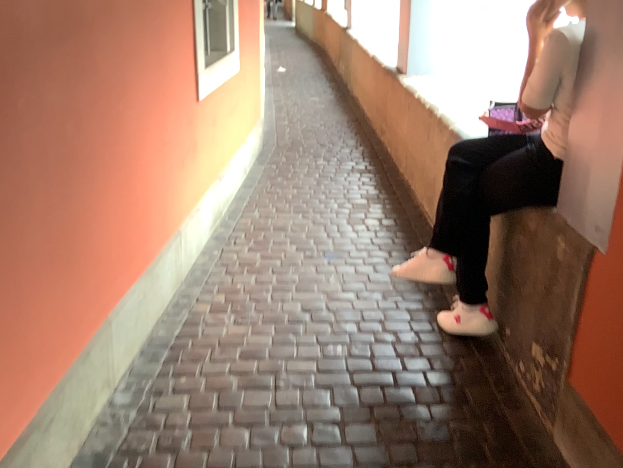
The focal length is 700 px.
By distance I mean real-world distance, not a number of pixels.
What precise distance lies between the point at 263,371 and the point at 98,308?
25.2 inches

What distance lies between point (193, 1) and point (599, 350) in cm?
238

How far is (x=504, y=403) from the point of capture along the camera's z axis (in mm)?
2344

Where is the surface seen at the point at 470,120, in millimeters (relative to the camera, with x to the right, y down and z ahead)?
(956, -682, 4162)

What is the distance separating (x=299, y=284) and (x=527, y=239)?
1157mm

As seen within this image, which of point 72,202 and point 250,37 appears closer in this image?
point 72,202

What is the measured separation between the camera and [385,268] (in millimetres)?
3368

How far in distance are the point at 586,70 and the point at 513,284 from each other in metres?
0.85

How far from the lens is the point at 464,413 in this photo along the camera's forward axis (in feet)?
7.51

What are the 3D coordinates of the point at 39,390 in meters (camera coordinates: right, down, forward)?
(-0.71, 0.41, 1.82)

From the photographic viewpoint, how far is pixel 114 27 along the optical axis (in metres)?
2.21

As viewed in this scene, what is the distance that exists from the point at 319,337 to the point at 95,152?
1142 mm

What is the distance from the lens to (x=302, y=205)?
4.25 m

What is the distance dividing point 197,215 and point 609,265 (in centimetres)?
207

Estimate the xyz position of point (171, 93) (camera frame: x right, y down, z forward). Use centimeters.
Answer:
(-58, -58, 288)

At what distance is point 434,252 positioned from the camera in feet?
8.16

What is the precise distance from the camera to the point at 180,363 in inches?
101

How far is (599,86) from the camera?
1890mm

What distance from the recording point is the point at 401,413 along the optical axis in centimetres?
229
